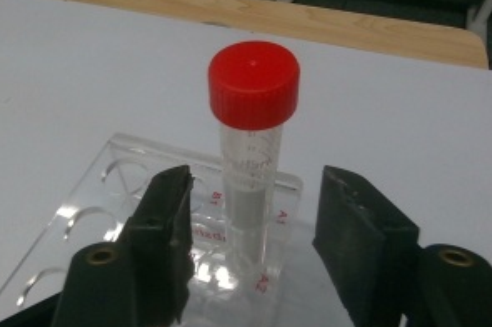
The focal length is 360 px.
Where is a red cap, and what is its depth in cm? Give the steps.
Position in the image: (252, 70)
Endpoints: (209, 85), (297, 85)
Size in the image = 297 - 209 = 88 px
Physical size ≈ 1.9 cm
Depth = focal length * physical size / size in the image = 360 * 1.9 / 88 = 7.8 cm
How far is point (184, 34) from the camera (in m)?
0.32
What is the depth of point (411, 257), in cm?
7.1
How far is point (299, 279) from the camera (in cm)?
18.0
